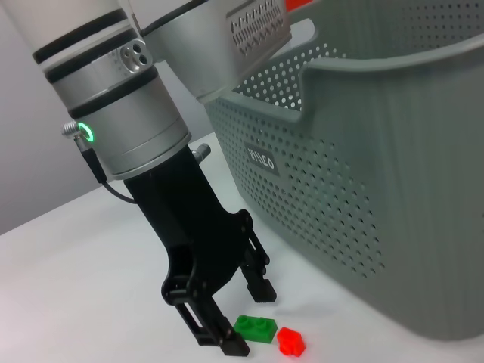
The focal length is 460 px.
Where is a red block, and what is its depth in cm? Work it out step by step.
Location: (291, 343)
Opposite edges: (277, 338), (305, 348)
Apparent span = sqrt((305 - 277)**2 + (348 - 338)**2) = 30 px
Actual span ~ 2.1 cm
Depth = focal length * actual span / apparent span = 460 * 2.1 / 30 = 32.2 cm
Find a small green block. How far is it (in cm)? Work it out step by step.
Location: (254, 329)
Opposite edges: (253, 341), (257, 318)
Apparent span = sqrt((257 - 253)**2 + (341 - 318)**2) = 23 px
Actual span ~ 1.7 cm
Depth = focal length * actual span / apparent span = 460 * 1.7 / 23 = 34.0 cm
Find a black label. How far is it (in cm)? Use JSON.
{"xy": [259, 156], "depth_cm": 37.7}
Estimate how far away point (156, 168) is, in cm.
26.7
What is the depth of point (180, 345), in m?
0.372
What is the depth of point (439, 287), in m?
0.265
